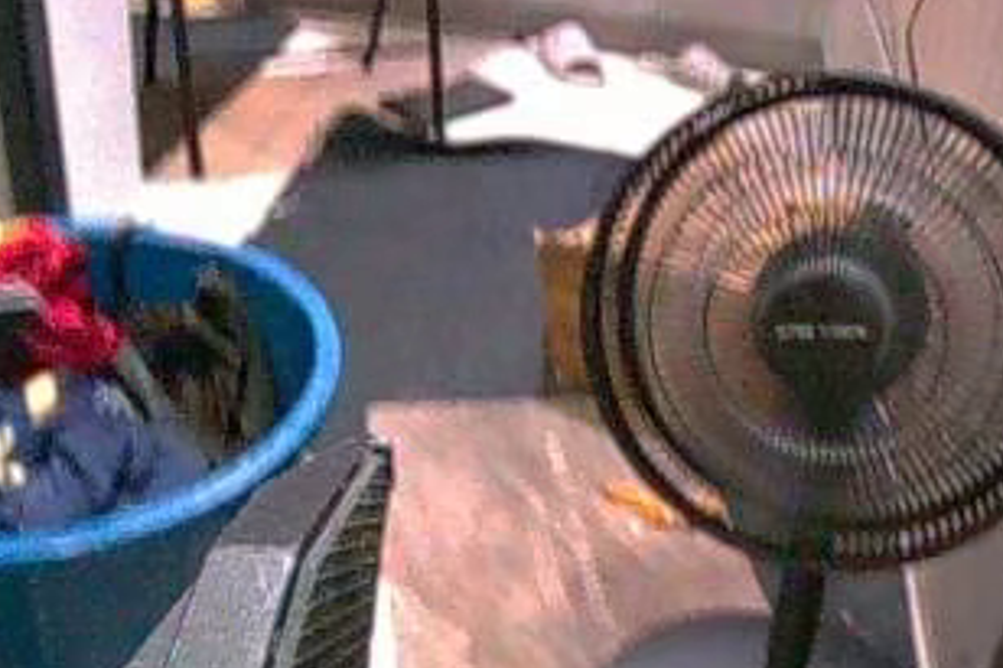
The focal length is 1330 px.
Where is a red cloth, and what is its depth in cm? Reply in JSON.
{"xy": [70, 337], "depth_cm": 71.2}
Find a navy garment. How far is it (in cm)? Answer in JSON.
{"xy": [70, 467], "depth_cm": 64.9}
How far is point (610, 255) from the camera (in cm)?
86.6
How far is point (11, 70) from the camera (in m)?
1.37
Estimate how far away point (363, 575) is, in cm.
9.7
